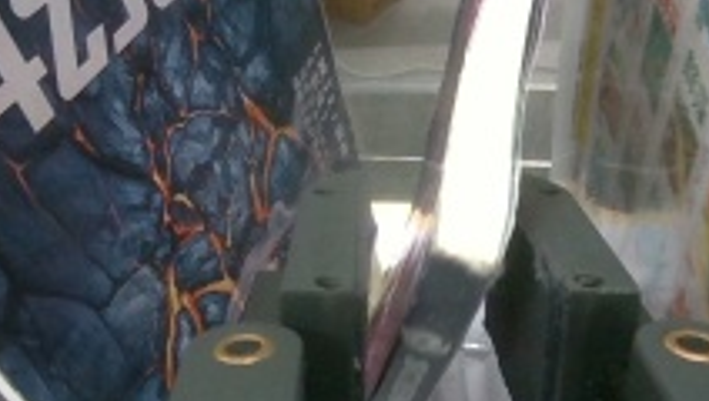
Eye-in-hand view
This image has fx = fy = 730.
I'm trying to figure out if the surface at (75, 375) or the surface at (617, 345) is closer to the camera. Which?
The closer one is the surface at (617, 345).
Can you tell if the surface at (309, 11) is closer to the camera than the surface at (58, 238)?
Nope.
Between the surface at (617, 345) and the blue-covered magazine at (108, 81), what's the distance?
About 14.9 cm.
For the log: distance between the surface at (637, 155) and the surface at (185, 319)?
It comes to 13.6 cm.
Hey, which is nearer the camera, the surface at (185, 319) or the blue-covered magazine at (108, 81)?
The blue-covered magazine at (108, 81) sits closer.
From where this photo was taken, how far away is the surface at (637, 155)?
It's about 17.9 cm away.
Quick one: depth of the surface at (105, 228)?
The camera is 18.8 cm from the surface at (105, 228).
